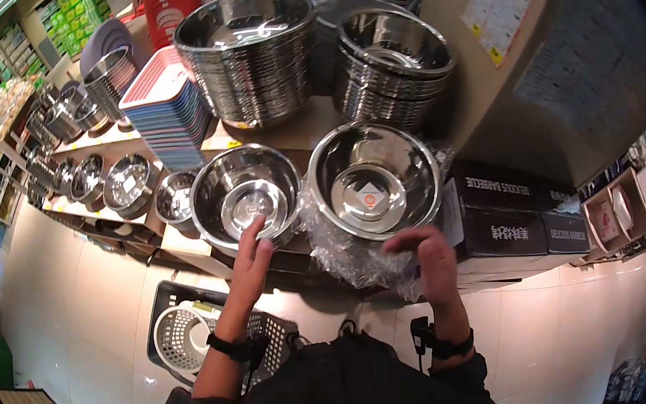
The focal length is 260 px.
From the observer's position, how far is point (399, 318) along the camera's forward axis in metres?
1.266

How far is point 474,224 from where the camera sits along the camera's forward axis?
41.7 centimetres

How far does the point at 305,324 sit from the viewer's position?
1255 millimetres

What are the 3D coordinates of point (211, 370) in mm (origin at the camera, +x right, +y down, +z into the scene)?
(-173, 265, 312)

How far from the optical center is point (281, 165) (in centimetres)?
58.0

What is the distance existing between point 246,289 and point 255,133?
0.410 m

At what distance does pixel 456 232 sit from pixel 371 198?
0.184 meters

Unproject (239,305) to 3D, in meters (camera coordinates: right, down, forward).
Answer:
(-0.124, 0.156, 0.350)

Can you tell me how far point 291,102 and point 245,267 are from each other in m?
0.383

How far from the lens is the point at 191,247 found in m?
0.718

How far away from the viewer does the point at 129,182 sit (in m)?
0.666

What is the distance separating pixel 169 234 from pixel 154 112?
431 millimetres

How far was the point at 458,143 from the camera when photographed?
44.4 centimetres

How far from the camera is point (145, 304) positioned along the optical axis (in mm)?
1238

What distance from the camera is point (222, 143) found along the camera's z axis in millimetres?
611

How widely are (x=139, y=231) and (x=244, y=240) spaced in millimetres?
829

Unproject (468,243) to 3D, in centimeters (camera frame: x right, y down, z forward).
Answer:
(26.3, 7.1, 40.5)

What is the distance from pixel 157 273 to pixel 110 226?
0.547 meters
